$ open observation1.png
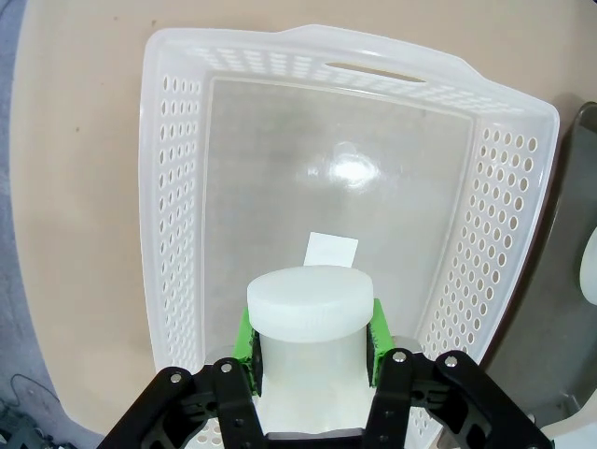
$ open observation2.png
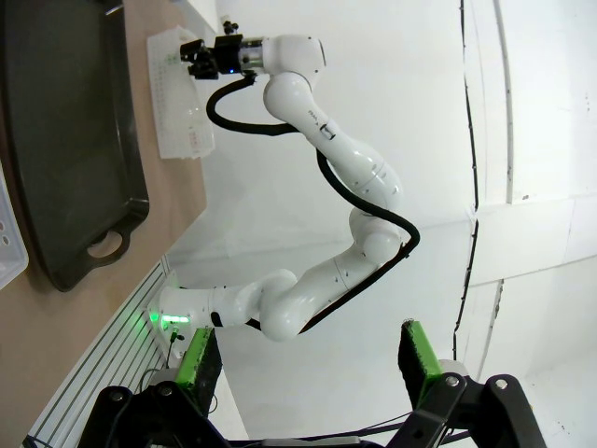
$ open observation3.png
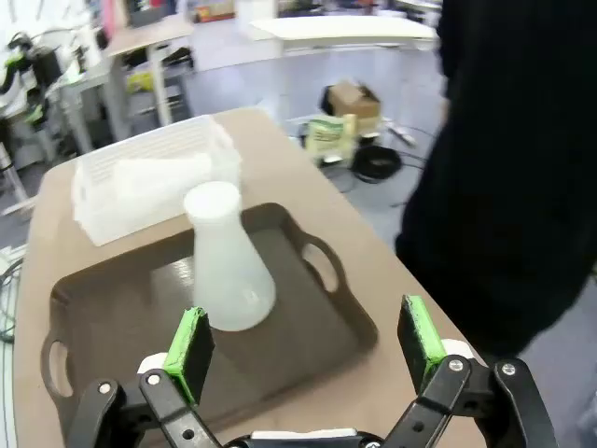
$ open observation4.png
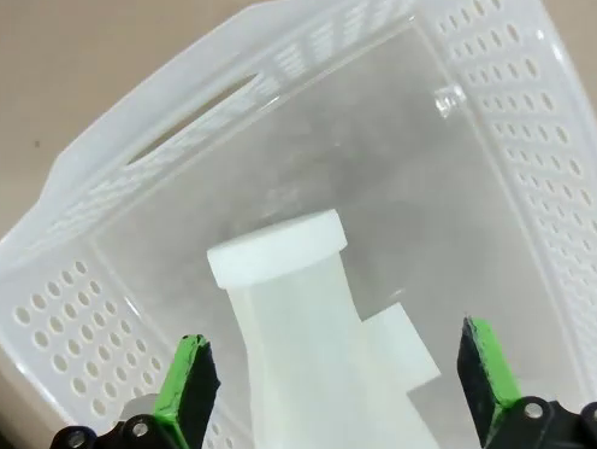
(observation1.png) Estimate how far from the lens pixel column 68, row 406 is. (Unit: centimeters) About 29.9 centimeters.
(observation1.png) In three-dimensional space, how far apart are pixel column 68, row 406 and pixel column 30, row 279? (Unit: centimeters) About 18.0 centimeters.
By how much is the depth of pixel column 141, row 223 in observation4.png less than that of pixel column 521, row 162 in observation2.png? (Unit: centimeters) 131.5 centimeters.
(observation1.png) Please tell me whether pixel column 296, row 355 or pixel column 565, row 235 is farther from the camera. Pixel column 565, row 235.
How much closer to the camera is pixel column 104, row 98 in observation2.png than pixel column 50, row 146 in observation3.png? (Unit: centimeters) 130.2 centimeters.
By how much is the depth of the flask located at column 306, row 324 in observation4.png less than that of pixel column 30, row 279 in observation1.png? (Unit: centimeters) 9.0 centimeters.
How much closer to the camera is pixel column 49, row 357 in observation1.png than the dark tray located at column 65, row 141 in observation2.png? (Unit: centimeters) 7.4 centimeters.
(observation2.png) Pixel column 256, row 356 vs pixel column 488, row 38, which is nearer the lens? Pixel column 488, row 38.
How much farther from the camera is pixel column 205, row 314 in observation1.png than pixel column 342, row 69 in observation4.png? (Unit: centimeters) 7.6 centimeters.
